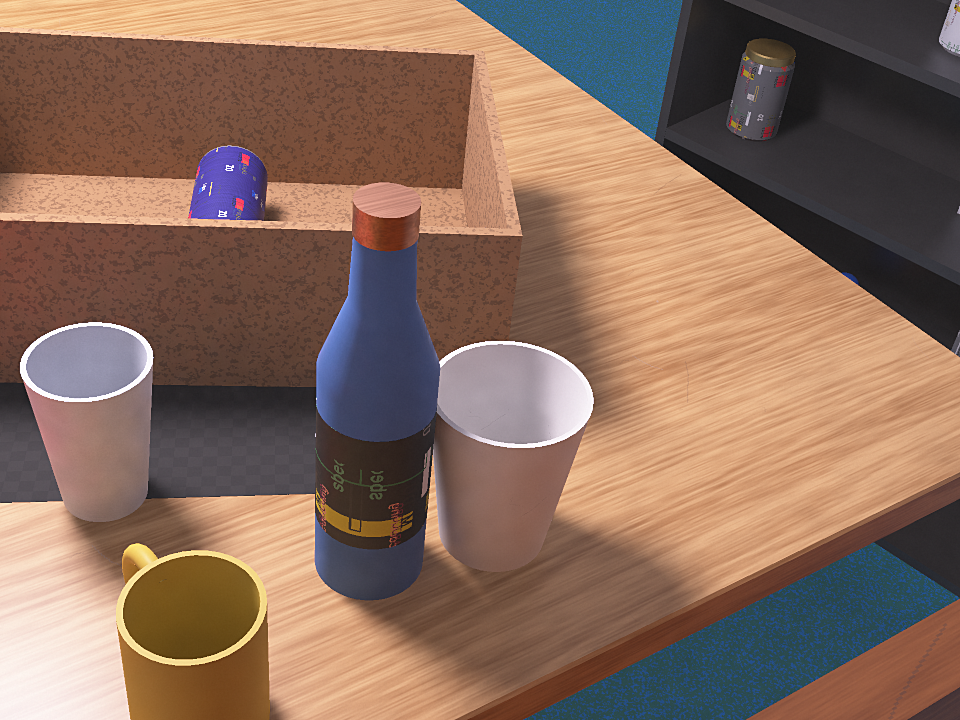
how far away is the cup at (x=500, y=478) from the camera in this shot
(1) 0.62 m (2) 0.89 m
1
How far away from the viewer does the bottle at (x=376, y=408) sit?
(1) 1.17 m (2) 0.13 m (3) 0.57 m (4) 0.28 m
3
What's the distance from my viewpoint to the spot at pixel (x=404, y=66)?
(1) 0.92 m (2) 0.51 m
1
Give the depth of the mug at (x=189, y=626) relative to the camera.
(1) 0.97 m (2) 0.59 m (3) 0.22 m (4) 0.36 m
2
